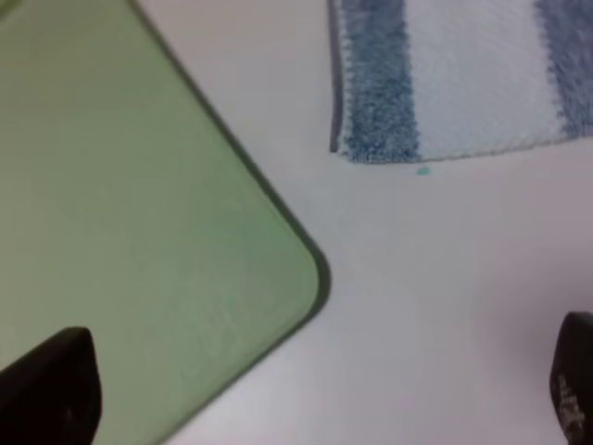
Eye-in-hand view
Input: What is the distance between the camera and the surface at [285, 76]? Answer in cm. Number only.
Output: 42.0
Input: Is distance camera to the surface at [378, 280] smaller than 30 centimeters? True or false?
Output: false
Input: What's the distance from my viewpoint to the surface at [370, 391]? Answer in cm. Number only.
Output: 37.2
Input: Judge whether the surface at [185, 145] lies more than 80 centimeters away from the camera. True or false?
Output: false
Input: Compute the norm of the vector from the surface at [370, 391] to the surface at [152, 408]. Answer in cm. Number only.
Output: 15.6
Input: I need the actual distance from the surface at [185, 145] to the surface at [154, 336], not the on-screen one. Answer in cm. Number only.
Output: 14.4
